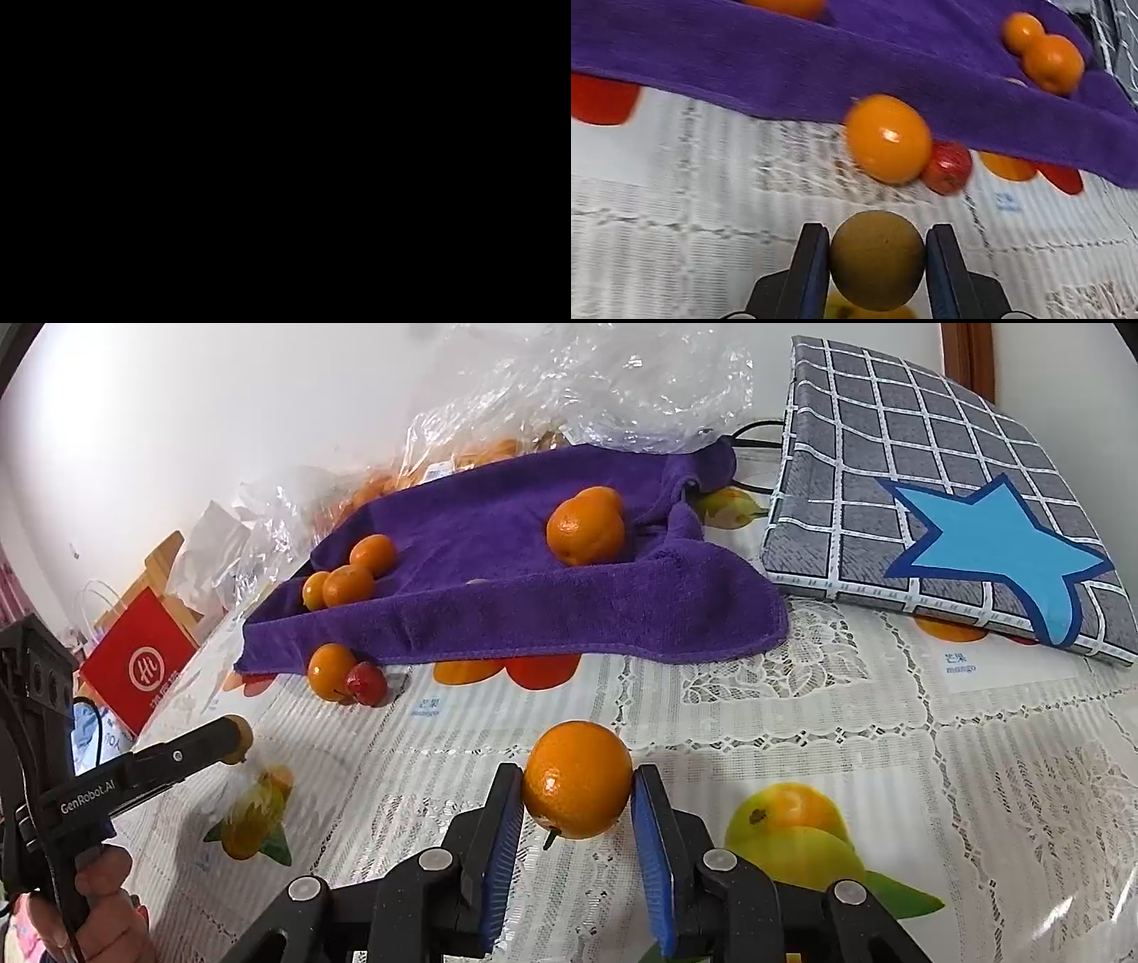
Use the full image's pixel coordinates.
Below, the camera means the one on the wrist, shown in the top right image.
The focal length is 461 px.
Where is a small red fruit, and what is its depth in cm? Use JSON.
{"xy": [950, 165], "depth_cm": 19.1}
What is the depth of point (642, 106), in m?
0.160
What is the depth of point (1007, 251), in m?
0.193
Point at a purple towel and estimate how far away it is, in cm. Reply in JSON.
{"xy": [883, 5], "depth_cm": 29.2}
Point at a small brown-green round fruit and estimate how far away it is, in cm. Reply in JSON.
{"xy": [876, 260], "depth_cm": 11.1}
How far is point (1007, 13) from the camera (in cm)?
38.2
